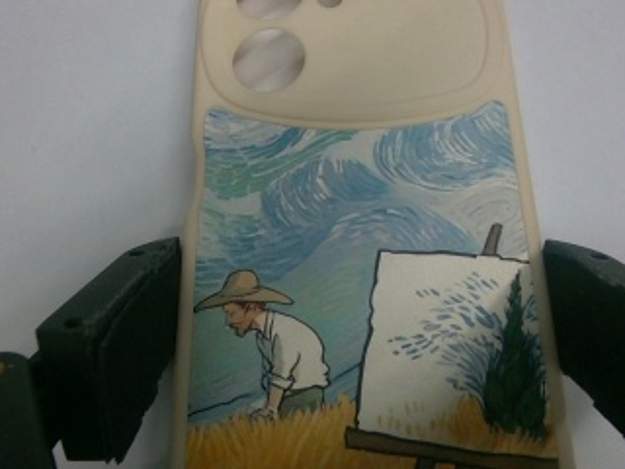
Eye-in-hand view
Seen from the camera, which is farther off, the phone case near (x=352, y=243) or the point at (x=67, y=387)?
It would be the phone case near (x=352, y=243).

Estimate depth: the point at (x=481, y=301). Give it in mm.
The depth is 85 millimetres.

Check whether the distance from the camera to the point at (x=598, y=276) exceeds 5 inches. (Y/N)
N

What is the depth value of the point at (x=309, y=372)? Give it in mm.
Roughly 79 millimetres.

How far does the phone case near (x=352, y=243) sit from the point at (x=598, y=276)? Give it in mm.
That's roughly 46 millimetres.

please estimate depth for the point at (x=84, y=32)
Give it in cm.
About 12.8 centimetres from the camera.

